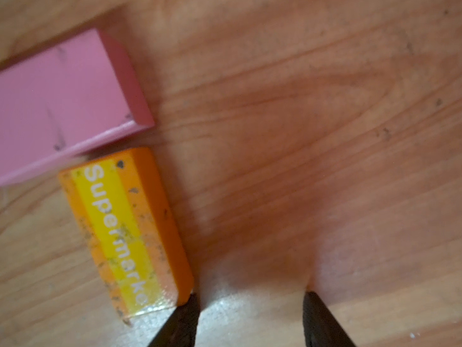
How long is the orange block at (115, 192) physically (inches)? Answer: 2.2 inches
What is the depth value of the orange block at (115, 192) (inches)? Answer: 3.0 inches
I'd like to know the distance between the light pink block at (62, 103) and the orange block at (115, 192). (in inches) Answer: 1.2 inches
